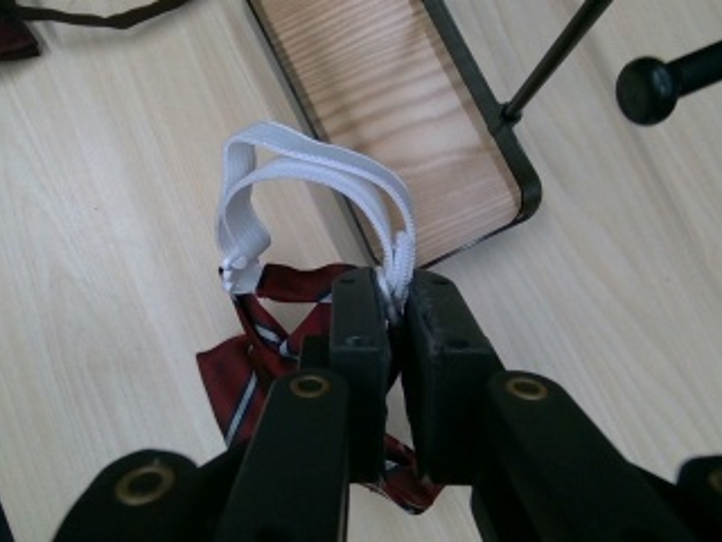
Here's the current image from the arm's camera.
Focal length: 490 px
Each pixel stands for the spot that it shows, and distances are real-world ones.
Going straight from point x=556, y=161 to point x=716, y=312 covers 5.1 inches.
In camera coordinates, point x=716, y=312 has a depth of 11.7 inches.
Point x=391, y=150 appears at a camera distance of 11.0 inches.
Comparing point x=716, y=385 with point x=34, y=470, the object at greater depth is point x=716, y=385.
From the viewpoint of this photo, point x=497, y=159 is 11.1 inches away.
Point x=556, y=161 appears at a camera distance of 11.7 inches.
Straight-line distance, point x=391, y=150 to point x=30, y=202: 8.1 inches.
